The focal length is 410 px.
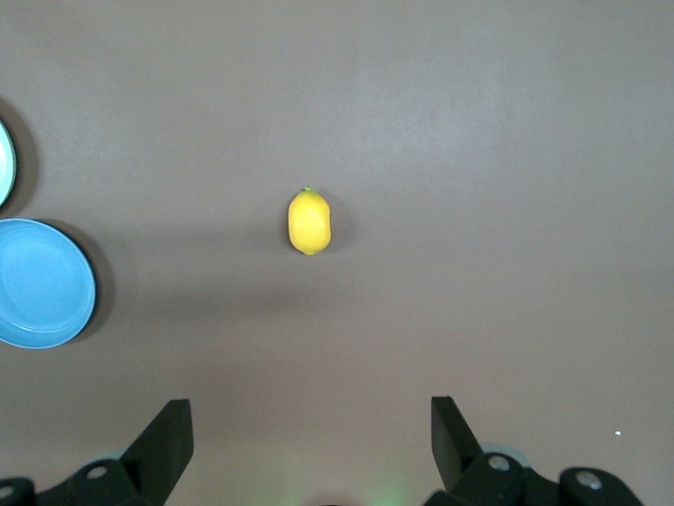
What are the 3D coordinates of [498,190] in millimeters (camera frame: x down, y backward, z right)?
(-92, -582, 228)

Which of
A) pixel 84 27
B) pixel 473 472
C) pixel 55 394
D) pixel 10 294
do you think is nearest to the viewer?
pixel 473 472

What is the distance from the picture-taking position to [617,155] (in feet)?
1.870

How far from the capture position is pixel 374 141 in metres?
0.571

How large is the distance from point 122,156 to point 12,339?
0.333 m

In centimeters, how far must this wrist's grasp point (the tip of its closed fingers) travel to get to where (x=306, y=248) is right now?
40.0

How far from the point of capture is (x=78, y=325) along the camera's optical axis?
61.1 centimetres

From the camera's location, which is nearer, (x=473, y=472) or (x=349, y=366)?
(x=473, y=472)

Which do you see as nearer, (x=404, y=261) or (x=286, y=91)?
(x=286, y=91)

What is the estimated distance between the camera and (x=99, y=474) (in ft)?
0.332

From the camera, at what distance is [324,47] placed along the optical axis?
547mm

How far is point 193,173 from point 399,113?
11.97 inches

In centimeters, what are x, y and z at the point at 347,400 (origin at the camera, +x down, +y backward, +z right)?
(23.3, -65.3, 1.2)

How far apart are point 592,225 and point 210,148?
563 mm

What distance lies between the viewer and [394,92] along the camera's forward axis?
0.557 metres

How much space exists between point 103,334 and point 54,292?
0.311ft

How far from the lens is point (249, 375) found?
0.647 metres

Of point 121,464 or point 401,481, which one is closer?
point 121,464

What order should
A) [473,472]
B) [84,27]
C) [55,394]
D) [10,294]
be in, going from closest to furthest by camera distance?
[473,472] < [84,27] < [10,294] < [55,394]

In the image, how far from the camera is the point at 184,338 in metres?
0.636

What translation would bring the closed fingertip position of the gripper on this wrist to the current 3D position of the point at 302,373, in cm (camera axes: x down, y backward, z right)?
(12.8, -48.1, -4.8)

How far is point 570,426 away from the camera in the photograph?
0.658 m

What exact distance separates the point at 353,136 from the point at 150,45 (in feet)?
0.990

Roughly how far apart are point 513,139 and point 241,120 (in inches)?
14.99

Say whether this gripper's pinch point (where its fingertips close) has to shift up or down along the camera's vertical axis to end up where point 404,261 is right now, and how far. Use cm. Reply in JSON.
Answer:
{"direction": "up", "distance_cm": 4.9}

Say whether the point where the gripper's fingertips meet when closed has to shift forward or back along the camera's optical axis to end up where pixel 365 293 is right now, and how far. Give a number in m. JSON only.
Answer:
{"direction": "forward", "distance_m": 0.453}

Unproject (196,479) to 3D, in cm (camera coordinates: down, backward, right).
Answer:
(38.2, -68.8, -24.4)
